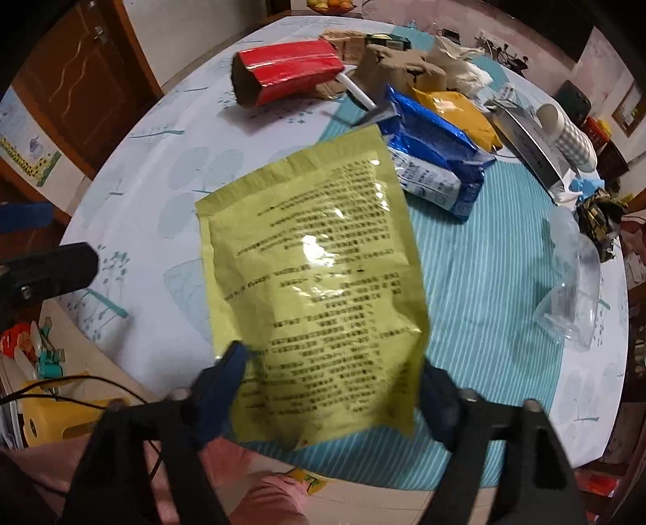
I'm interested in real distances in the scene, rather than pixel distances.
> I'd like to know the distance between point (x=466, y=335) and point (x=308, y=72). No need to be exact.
19 cm.
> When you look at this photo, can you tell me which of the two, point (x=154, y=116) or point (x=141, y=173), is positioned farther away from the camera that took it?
Point (x=154, y=116).
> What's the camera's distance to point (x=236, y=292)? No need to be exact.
11 cm.
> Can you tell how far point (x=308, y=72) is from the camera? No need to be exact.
13 cm.
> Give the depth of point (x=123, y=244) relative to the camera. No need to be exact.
13 cm.
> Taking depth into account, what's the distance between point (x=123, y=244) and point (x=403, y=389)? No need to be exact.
19 cm.
